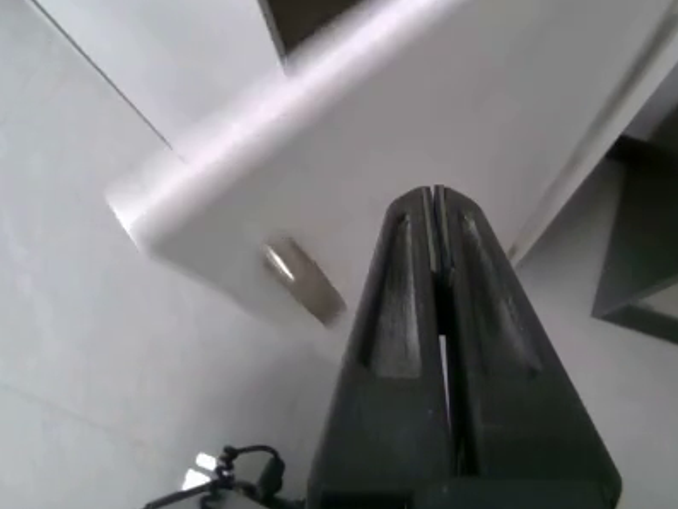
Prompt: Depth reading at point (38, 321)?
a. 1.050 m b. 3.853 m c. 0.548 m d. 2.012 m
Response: a. 1.050 m

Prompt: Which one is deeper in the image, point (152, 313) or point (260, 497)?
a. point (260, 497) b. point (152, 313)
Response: b. point (152, 313)

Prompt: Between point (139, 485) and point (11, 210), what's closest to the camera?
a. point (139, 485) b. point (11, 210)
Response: a. point (139, 485)

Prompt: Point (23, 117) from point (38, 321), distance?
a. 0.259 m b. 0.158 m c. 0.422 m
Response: c. 0.422 m

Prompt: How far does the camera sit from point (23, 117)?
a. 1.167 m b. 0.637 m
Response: a. 1.167 m

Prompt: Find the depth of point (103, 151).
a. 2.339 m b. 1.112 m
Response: b. 1.112 m

